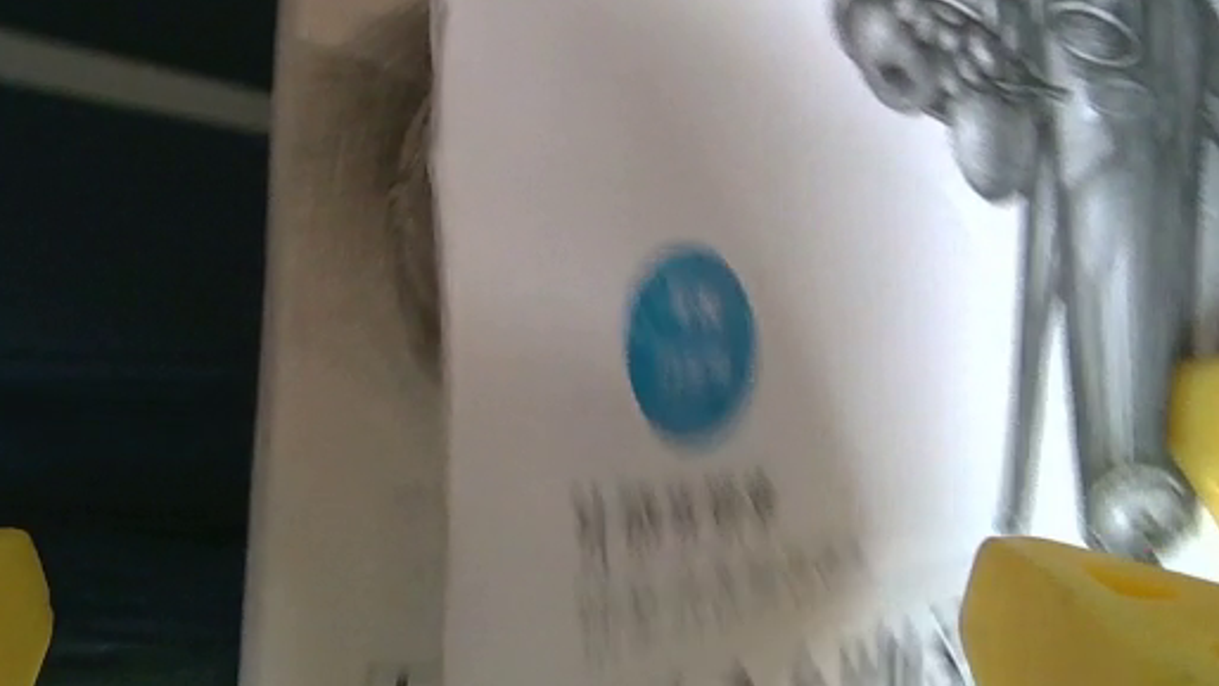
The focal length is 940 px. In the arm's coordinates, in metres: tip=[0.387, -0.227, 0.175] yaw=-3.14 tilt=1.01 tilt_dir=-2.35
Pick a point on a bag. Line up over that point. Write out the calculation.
Bag: at (1, 257)
Going straight down, the gripper lands at: (22, 497)
Error right in the image ≈ -0.009 m
Error up in the image ≈ 0.044 m
Image right, in the arm's axes = (cos(yaw), sin(yaw)) = (cos(-3.14), sin(-3.14)) = (-1.000, -0.002)
Image up, in the arm's axes = (-sin(yaw), cos(yaw)) = (0.002, -1.000)
Move = error right × image right + error up × image up = -0.009 × (-1.000, -0.002) + 0.044 × (0.002, -1.000) = (0.009, -0.044) m
Goal = tip + move = (0.387, -0.227) + (0.009, -0.044) = (0.396, -0.271) m
Distance to move = √(0.009² + (-0.044)²) = 0.045 m
Lined up before the move (within 0.02 m)? 0.045 ≥ 0.02, so no
